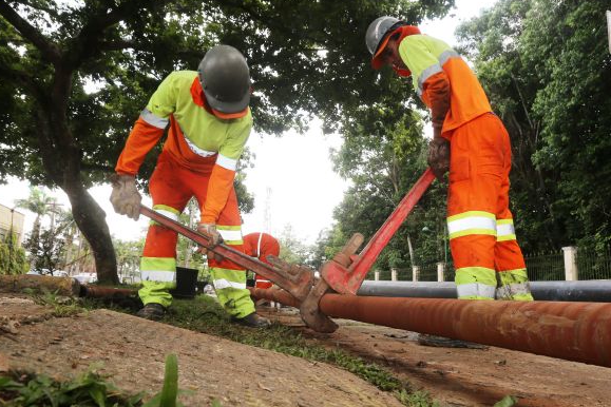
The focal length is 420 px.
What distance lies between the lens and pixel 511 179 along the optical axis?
73.3ft

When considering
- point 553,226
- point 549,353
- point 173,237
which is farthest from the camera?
point 553,226

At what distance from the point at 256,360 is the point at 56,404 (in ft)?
3.16

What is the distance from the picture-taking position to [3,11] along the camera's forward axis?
727cm

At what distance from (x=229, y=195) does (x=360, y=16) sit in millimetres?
4438

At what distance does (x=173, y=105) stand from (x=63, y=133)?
568 cm

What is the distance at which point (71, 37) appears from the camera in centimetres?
843

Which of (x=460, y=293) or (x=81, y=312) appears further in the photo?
(x=460, y=293)

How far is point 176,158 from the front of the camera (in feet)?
13.6

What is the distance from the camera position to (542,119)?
1964cm

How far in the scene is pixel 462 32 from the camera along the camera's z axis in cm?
2435

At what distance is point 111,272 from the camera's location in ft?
29.7

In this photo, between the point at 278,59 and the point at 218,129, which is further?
the point at 278,59

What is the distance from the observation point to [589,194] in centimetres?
1692

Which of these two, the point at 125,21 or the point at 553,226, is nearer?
the point at 125,21

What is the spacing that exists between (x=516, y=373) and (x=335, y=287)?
1.32 meters

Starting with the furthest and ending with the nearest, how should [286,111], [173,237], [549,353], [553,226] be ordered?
[553,226] → [286,111] → [173,237] → [549,353]

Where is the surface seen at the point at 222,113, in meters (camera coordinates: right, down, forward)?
(-0.74, -0.80, 3.87)

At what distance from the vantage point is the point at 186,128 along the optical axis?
3954 millimetres

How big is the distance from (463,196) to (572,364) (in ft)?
4.49

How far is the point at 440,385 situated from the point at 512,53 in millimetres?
23633

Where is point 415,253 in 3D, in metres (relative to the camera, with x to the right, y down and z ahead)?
(7.88, 3.62, 29.31)

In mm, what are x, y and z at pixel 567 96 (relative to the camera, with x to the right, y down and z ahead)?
(10590, -4301, 16702)
